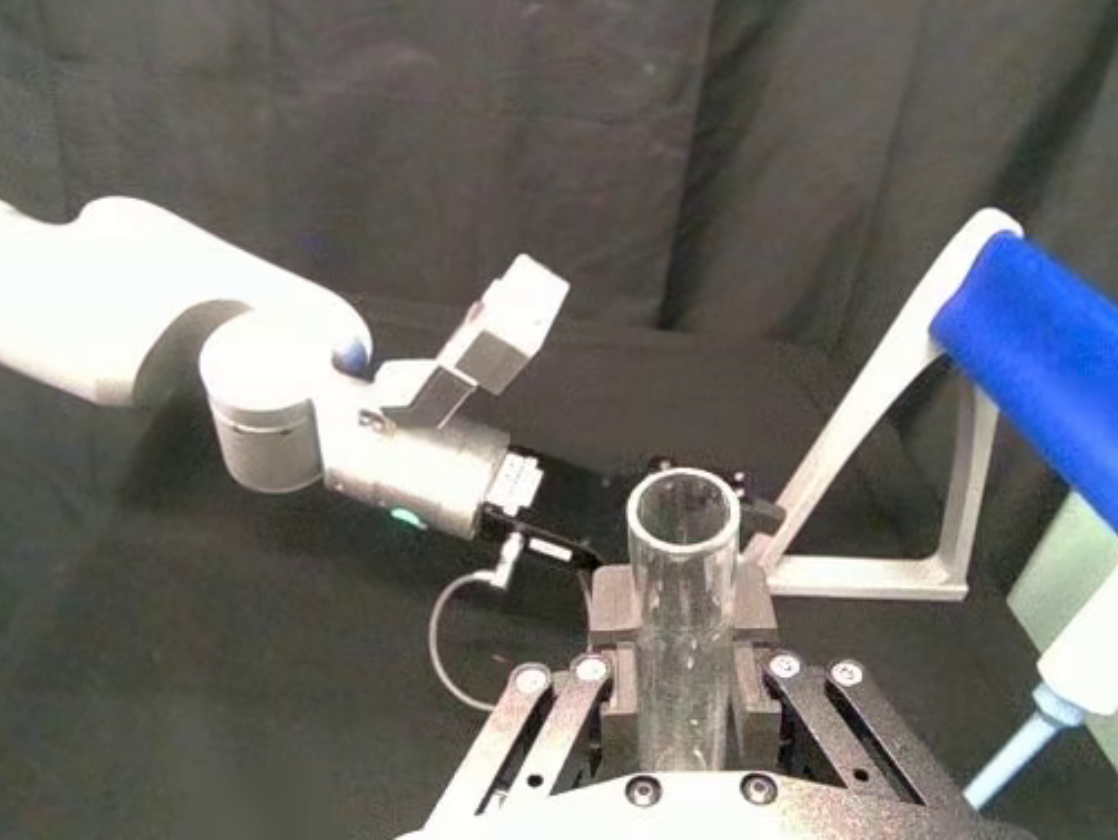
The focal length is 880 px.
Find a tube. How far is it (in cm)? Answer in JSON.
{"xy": [682, 515], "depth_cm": 15.5}
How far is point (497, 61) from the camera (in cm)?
76.5
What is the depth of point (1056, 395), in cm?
39.9
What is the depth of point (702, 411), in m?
0.77
